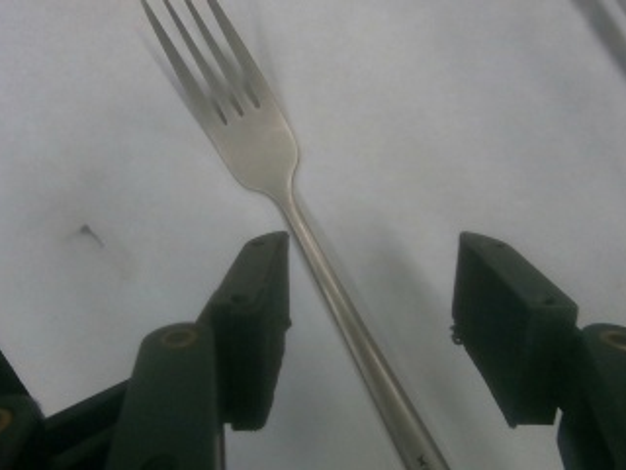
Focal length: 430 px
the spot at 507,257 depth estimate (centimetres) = 8.3
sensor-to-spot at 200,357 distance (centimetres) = 6.4
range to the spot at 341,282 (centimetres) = 13.8
